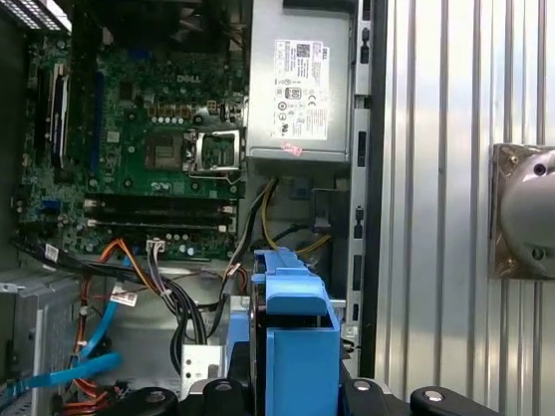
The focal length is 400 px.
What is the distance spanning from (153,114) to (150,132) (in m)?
0.020

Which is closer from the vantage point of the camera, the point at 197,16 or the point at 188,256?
the point at 197,16

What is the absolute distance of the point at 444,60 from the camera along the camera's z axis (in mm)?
482

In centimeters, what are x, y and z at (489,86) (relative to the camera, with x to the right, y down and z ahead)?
(25.6, -14.7, 48.5)

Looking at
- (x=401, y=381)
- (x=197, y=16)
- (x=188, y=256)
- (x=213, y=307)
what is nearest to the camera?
(x=197, y=16)

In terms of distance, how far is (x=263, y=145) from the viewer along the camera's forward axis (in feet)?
0.992

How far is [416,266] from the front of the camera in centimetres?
47.2

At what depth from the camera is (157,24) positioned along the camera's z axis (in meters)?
0.347

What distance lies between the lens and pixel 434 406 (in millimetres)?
107

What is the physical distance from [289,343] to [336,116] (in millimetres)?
226

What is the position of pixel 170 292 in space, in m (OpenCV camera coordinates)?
(-0.104, 0.082, 0.380)

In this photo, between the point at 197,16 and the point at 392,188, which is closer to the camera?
the point at 197,16

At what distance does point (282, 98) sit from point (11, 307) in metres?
0.378

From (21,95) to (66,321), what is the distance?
0.851 feet

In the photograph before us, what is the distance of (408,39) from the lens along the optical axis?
48.0 centimetres

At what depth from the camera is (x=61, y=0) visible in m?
0.354

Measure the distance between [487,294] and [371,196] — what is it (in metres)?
0.281

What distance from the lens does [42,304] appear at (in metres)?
0.305

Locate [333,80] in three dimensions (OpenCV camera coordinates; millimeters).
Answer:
(43, -99, 308)

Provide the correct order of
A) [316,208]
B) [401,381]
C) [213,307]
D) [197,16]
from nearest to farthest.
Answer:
[316,208]
[197,16]
[213,307]
[401,381]

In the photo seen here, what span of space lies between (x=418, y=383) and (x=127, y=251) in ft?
1.196

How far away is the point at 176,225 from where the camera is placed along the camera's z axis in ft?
1.380

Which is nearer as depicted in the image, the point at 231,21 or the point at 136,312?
the point at 231,21
